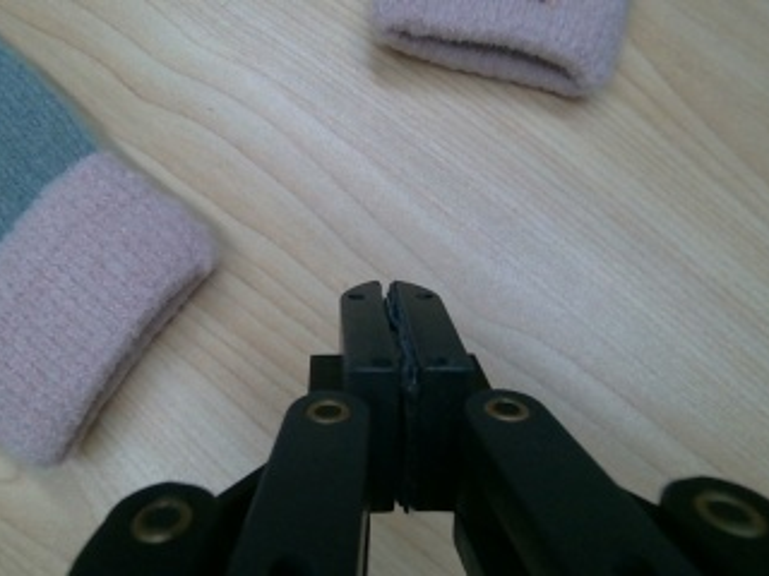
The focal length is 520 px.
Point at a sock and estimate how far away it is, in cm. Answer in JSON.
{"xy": [532, 42], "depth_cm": 16.2}
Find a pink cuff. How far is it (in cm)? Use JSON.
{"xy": [22, 356], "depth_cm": 15.6}
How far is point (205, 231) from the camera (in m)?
0.165
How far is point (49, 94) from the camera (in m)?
0.173
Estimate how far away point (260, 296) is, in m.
0.161
